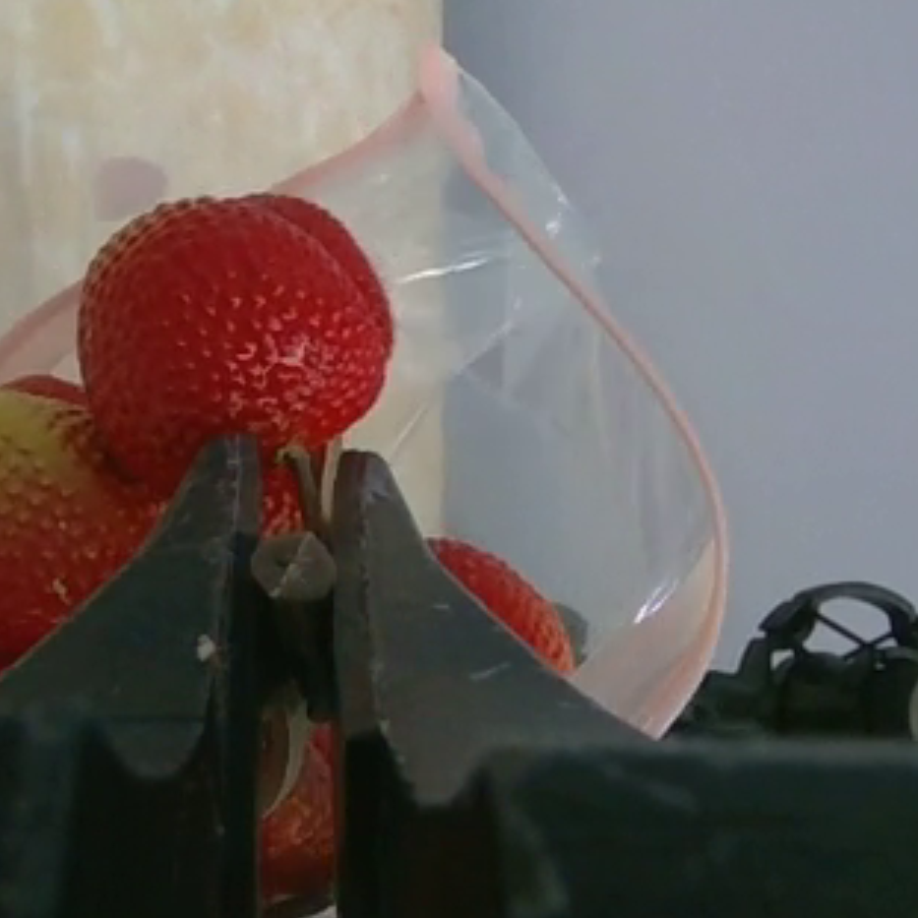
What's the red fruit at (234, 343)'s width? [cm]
3.8
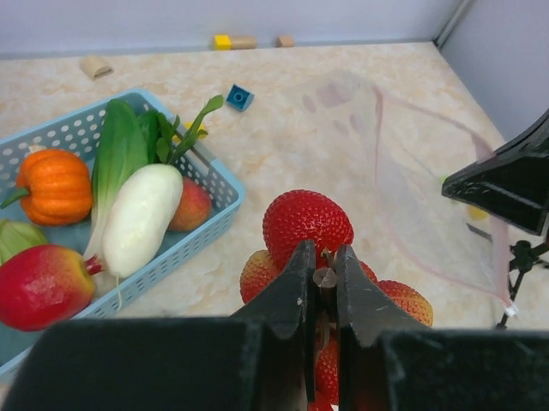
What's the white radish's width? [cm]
5.5
